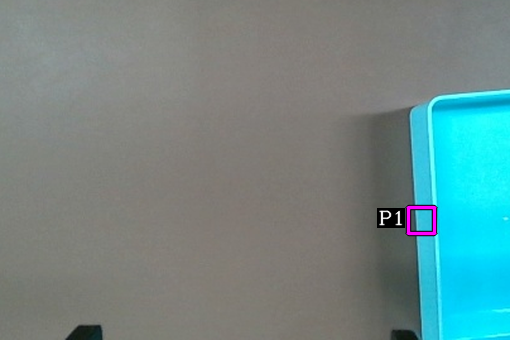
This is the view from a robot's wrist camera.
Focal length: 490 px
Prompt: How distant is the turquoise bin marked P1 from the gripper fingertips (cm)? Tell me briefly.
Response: About 43.7cm straight-line.

